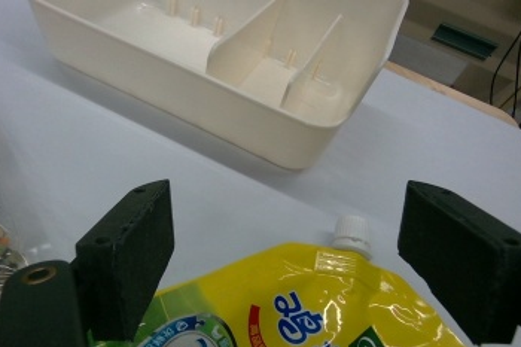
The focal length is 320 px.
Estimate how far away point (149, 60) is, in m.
0.188
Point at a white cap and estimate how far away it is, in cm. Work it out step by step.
Location: (352, 240)
Opposite edges: (335, 228), (369, 239)
Apparent span = √((369 − 335)² + (239 − 228)²) = 36 px
Physical span ≈ 1.9 cm
Depth = focal length × physical span ÷ apparent span = 320 × 1.9 ÷ 36 = 16.9 cm
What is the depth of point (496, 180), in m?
0.269
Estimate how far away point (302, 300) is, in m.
0.152
